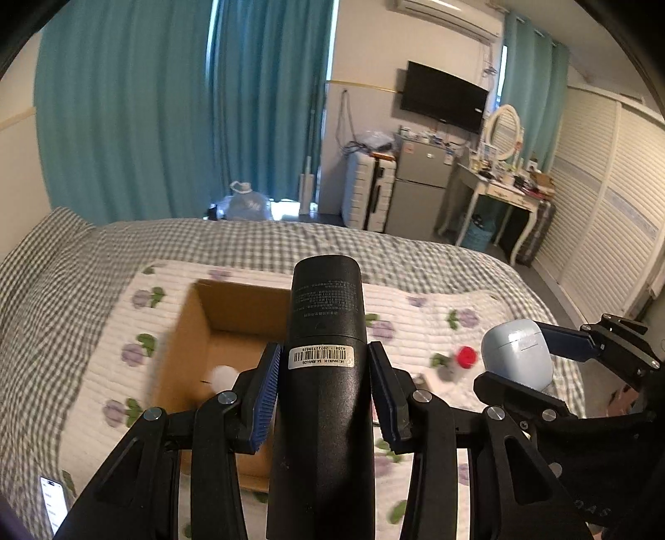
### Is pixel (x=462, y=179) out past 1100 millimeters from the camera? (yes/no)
yes

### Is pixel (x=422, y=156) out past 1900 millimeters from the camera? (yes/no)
no

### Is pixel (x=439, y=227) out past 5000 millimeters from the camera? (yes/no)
no

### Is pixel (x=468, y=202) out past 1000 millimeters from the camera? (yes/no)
yes

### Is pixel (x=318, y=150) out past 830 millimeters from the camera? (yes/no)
yes

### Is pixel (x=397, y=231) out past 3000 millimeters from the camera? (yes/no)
no

